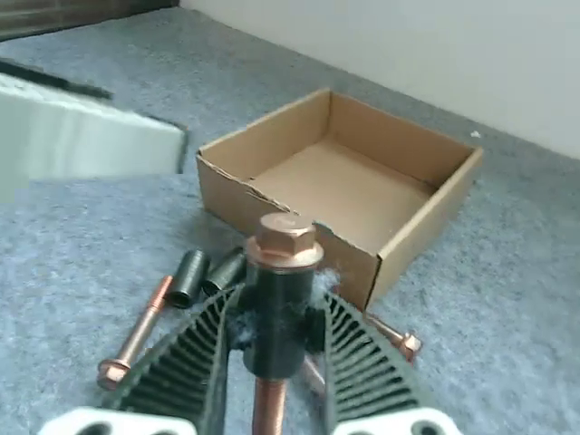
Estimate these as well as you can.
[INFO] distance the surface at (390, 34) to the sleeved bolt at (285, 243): 44.0 centimeters
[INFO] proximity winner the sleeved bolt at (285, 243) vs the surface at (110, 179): the sleeved bolt at (285, 243)
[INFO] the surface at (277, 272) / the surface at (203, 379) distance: 2.8 centimeters
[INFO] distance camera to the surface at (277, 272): 9.8 centimeters
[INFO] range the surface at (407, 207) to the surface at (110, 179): 24.4 centimeters
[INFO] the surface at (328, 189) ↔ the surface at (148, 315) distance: 17.4 centimeters
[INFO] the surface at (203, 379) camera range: 8.5 centimeters
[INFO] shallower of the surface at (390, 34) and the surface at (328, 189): the surface at (328, 189)
